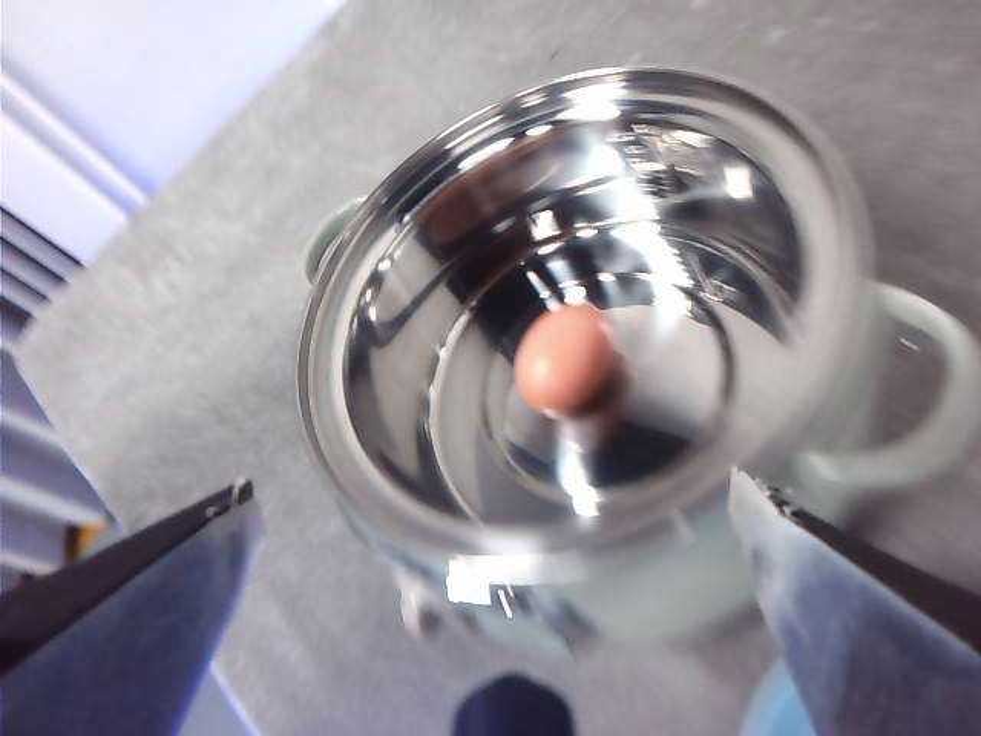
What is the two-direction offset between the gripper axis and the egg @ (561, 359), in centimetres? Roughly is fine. Right by 3 centimetres; down by 4 centimetres.
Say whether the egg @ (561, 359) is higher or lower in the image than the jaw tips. Higher.
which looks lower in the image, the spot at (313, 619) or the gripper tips The spot at (313, 619).
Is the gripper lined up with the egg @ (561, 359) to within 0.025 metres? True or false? false
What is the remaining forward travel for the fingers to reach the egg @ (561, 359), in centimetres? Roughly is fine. Approximately 18 centimetres.
